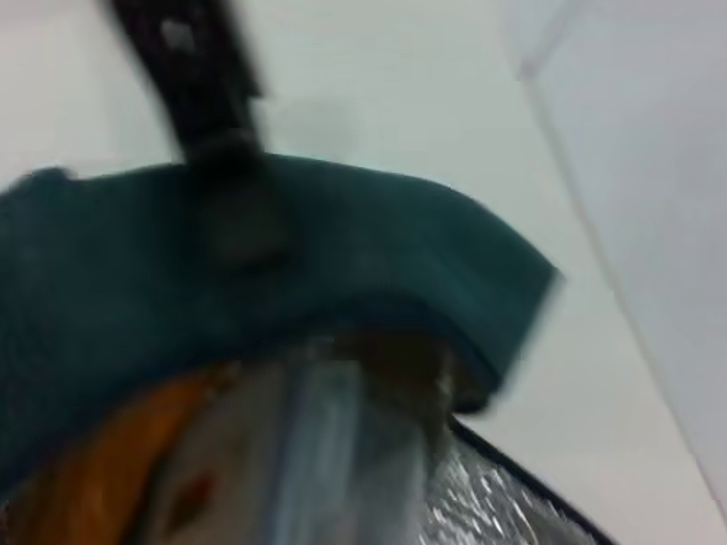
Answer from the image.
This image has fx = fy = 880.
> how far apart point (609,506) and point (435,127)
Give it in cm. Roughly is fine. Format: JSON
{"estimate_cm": 26}
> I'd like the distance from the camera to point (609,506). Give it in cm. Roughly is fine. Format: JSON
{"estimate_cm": 46}
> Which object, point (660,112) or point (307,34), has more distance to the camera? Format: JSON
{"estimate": "point (307,34)"}
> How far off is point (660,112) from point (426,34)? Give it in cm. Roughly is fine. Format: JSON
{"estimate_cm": 20}
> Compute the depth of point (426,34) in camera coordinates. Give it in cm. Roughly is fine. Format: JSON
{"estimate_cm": 62}
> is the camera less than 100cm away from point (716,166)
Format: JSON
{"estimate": true}
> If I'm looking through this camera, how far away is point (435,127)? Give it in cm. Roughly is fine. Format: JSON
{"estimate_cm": 57}
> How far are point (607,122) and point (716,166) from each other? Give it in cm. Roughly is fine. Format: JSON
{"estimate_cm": 8}
